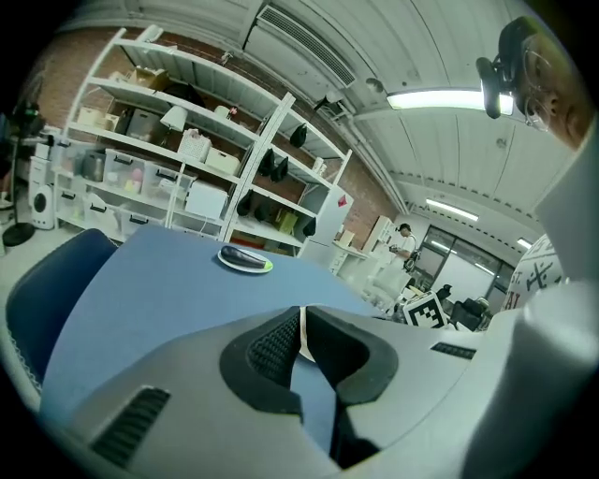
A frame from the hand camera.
Find a dark vegetable and give the pixel. Write "unknown" for anything that's not in the picture.
x=241, y=256
